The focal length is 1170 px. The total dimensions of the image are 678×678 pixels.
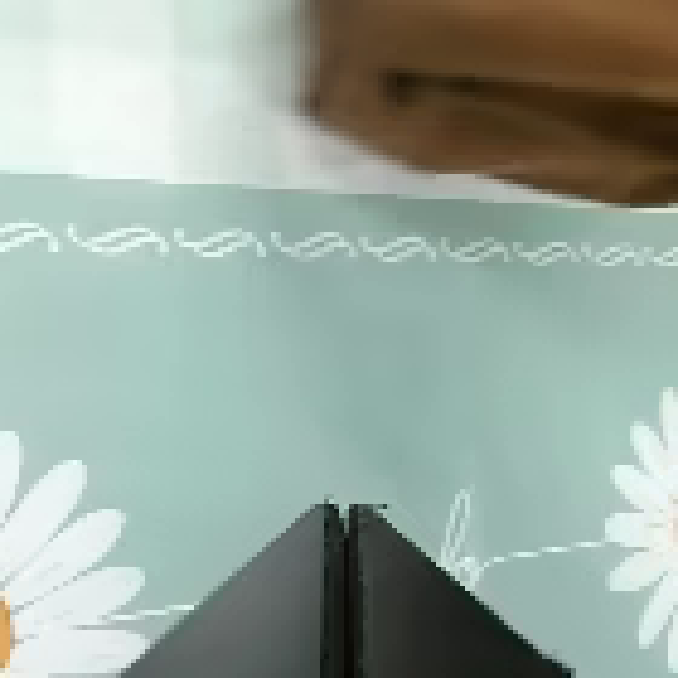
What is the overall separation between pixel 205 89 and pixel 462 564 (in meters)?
0.19

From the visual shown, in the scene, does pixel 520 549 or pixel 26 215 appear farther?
pixel 520 549

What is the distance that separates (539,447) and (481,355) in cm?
4.4

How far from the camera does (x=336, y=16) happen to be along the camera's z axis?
1.292ft

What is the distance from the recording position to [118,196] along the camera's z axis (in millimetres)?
357

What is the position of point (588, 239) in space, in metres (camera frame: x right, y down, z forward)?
(0.099, -0.039, 0.461)

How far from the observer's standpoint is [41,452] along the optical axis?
340 millimetres

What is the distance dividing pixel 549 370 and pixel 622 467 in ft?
0.18

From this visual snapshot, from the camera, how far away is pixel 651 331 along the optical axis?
0.48m

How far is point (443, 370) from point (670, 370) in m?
0.12

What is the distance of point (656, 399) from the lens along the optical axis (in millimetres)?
476

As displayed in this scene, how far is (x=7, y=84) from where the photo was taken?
34.1 centimetres

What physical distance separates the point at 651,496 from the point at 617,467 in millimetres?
23

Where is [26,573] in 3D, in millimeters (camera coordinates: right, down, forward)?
(-90, 68, 335)

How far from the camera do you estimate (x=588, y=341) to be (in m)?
0.46

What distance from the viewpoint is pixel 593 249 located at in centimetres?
46.2

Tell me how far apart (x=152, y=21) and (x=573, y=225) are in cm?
18.4

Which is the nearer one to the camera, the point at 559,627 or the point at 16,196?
the point at 16,196

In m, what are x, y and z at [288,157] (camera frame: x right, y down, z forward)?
(-0.017, -0.061, 0.390)

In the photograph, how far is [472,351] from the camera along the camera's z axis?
1.400 feet
